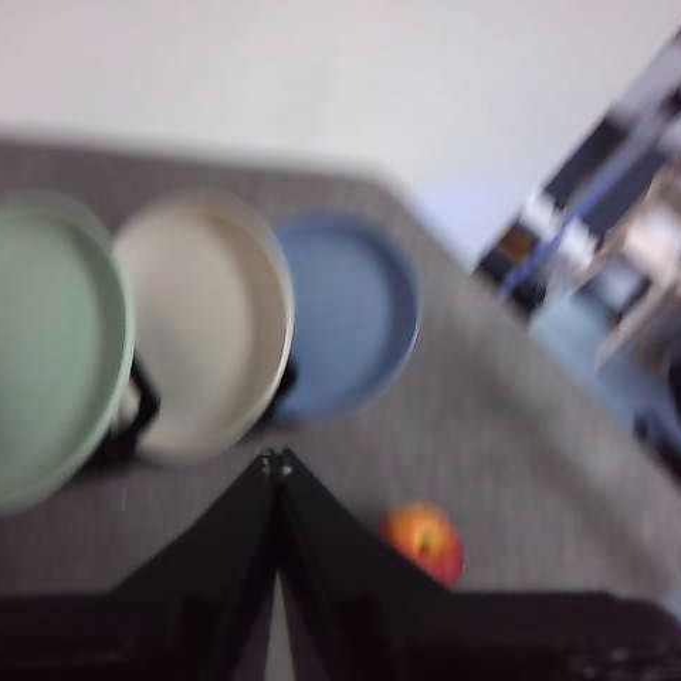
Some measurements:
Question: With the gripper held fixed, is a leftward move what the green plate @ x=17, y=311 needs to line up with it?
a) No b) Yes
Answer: a

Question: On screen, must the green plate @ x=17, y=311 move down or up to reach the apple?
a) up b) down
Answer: b

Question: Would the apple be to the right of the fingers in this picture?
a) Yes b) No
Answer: a

